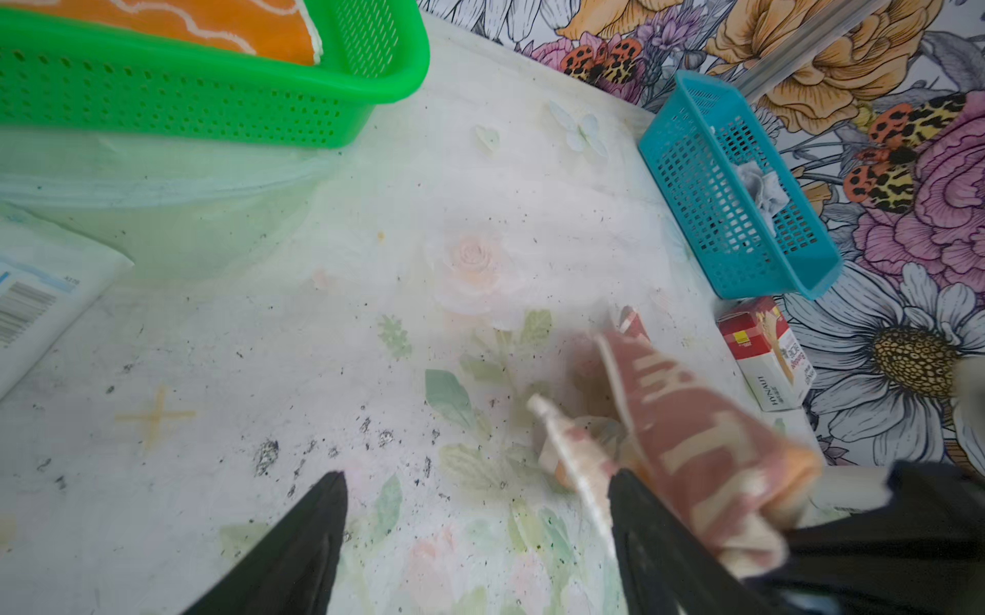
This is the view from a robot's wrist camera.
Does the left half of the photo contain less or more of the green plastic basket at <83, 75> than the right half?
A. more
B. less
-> A. more
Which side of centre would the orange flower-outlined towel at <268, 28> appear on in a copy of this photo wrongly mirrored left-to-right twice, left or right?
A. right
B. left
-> B. left
